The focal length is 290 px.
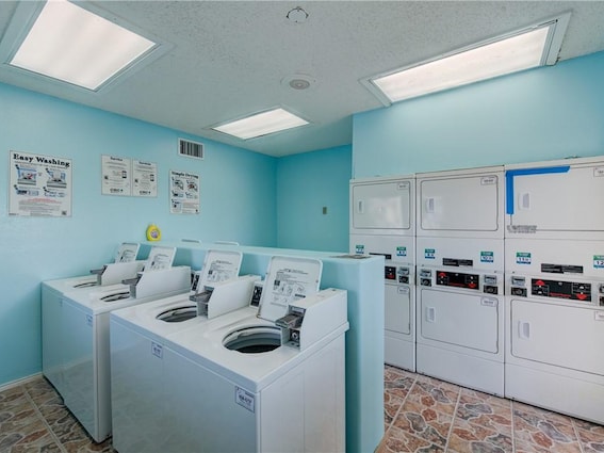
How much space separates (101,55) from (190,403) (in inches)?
99.2

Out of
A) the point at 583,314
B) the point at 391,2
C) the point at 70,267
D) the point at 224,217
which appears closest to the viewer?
the point at 391,2

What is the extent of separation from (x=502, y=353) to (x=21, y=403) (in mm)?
3901

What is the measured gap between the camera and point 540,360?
7.08 ft

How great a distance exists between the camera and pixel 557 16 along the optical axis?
5.67 feet

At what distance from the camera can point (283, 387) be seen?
1.17 metres

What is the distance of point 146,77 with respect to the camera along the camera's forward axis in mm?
2463

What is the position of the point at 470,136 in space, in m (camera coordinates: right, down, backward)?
(1.57, -0.84, -2.65)

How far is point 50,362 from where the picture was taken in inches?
99.6

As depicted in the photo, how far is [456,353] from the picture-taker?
8.19 feet

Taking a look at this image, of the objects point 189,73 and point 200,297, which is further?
point 189,73

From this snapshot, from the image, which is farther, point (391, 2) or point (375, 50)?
point (375, 50)

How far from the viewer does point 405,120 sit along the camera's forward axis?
300 cm

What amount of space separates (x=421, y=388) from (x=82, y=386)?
2.61 meters

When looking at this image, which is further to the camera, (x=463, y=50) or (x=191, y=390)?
(x=463, y=50)

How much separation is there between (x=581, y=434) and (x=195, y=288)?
9.74ft

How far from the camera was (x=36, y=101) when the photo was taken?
2.71 m

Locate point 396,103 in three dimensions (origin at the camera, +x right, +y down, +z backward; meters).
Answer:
(1.01, -1.30, -3.03)

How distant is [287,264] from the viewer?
1.82m

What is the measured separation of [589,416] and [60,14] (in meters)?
4.42

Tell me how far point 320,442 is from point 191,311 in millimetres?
1210

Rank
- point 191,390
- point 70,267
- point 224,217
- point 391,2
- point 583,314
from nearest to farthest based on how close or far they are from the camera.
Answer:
point 191,390 < point 391,2 < point 583,314 < point 70,267 < point 224,217

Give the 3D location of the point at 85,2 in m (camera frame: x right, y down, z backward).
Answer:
(-1.21, -1.25, -1.62)
